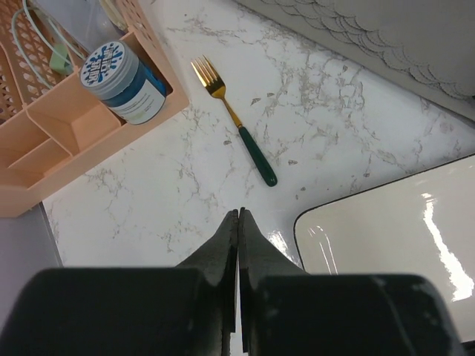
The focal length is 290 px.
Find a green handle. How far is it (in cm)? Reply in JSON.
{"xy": [264, 168], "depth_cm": 33.9}
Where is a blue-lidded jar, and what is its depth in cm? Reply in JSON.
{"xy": [114, 74], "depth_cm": 28.4}
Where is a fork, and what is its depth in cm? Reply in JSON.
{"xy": [206, 73], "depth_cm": 38.2}
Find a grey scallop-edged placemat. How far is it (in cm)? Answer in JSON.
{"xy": [320, 22], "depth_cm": 34.6}
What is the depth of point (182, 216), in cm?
37.0
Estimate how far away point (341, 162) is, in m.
0.329
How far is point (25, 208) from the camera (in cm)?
42.6
